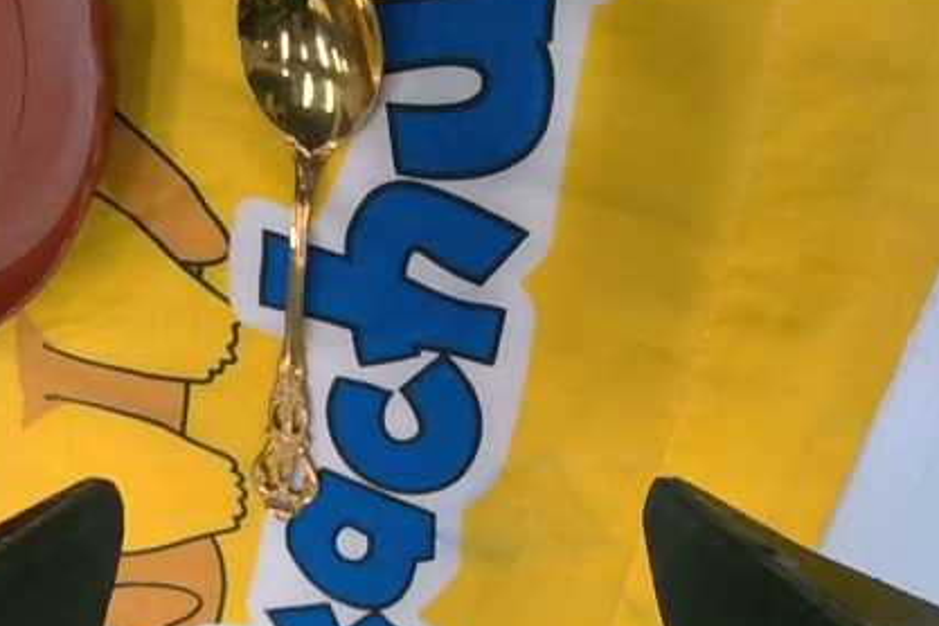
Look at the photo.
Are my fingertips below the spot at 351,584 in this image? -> no
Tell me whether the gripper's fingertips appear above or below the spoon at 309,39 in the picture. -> below
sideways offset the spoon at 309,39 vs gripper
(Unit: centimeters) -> left by 1.6
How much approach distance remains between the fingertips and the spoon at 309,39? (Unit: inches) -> 3.7
